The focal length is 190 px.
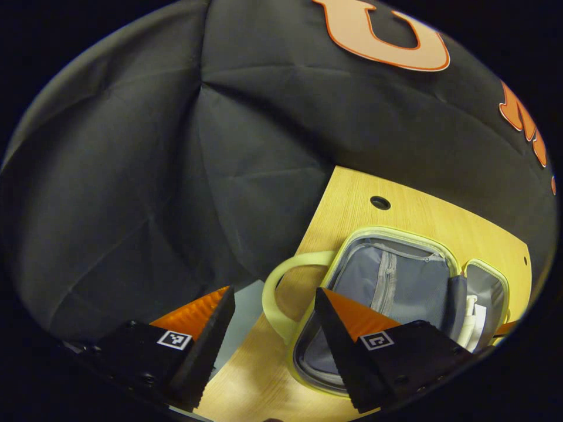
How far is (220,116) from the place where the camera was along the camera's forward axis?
48.9 centimetres

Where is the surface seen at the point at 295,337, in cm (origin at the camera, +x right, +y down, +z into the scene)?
(1.8, 16.9, 17.3)

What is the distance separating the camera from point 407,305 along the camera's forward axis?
0.717ft

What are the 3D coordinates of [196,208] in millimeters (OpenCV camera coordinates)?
(-303, -9, 623)

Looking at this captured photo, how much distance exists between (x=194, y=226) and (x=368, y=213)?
1.911ft

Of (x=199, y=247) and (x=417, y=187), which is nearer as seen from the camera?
(x=417, y=187)

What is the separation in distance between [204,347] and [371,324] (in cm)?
9.2

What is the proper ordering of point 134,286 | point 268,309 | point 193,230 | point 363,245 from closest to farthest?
point 268,309, point 363,245, point 134,286, point 193,230

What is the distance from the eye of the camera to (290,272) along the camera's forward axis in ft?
0.931

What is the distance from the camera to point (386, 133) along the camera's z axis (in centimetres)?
40.4

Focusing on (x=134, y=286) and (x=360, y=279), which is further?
(x=134, y=286)

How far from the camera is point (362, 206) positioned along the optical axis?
470mm

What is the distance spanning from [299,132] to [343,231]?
35.4cm

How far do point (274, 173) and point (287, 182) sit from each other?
0.197 ft

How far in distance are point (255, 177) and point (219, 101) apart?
32.2 centimetres

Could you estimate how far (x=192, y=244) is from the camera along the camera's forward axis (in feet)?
2.182

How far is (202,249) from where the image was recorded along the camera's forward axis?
28.36 inches

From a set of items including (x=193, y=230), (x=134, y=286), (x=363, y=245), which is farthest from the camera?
(x=193, y=230)

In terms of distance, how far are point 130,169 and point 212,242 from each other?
0.490m

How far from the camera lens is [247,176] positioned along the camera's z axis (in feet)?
2.076

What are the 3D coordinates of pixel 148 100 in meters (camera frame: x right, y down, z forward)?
(-0.338, -0.328, 0.307)

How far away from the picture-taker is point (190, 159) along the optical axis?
1.711 feet
